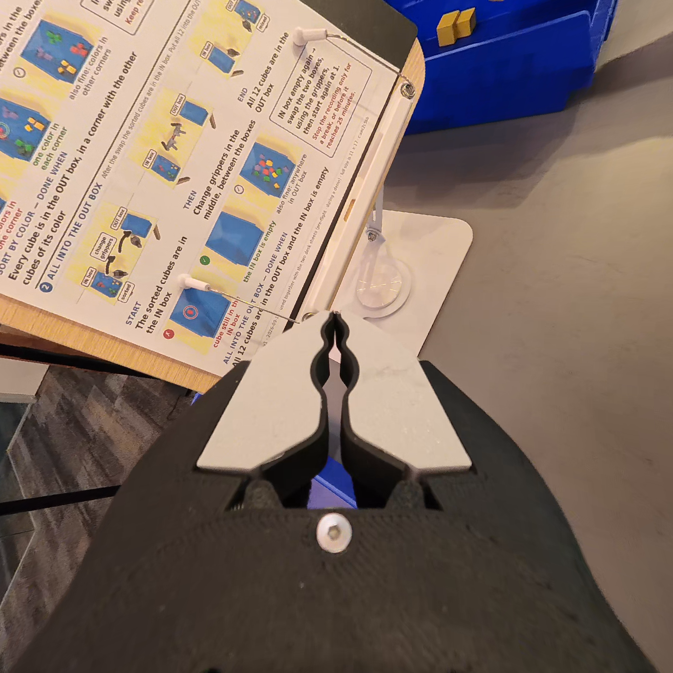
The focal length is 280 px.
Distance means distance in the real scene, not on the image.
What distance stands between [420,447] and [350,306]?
0.330 metres

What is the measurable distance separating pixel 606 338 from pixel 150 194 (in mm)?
387

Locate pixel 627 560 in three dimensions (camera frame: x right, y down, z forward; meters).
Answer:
(0.220, 0.170, 0.214)

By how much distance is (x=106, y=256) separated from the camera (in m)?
0.185

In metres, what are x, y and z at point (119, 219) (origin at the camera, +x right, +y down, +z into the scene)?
(-0.143, -0.077, 0.186)

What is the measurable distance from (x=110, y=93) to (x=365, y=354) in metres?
0.244

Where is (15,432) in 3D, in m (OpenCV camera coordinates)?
(-3.424, 1.019, 3.013)

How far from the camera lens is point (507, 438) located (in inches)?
2.74

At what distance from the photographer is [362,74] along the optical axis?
0.225 meters

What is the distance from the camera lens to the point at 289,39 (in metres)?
0.211

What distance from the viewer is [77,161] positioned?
18.0cm

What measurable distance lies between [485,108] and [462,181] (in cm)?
8.6

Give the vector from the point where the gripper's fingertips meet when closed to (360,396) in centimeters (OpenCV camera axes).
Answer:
(0.7, 2.8, -6.2)

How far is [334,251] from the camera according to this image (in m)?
0.200

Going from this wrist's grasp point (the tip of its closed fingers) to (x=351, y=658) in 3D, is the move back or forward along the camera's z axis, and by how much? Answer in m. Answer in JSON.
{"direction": "back", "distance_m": 0.106}

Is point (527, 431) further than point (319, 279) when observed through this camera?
Yes

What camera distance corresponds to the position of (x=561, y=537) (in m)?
0.052

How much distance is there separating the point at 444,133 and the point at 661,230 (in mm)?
278

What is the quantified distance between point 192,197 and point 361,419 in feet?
0.659

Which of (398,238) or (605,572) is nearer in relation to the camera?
(605,572)

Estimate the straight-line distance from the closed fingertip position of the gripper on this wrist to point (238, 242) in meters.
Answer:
0.110

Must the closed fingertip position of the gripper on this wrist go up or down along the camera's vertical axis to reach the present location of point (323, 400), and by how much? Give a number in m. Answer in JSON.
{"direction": "down", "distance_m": 0.028}

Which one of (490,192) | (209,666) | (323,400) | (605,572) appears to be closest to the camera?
(209,666)

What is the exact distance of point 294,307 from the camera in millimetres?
214

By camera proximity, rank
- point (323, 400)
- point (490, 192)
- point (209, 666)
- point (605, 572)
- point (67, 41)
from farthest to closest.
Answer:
point (490, 192)
point (605, 572)
point (67, 41)
point (323, 400)
point (209, 666)

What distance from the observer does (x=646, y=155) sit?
277mm

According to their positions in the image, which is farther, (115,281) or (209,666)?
(115,281)
